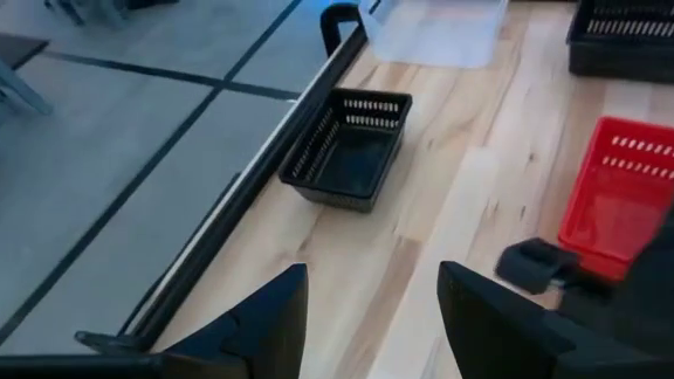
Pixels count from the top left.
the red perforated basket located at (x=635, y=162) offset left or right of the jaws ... Right by 29.0 centimetres.
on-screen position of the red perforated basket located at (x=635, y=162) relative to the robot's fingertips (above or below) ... Above.
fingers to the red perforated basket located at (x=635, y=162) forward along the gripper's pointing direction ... 27.8 centimetres.
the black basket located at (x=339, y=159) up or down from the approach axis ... Down.
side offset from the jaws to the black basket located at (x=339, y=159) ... Left by 0.8 centimetres.
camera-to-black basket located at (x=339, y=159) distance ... 50.0 centimetres.
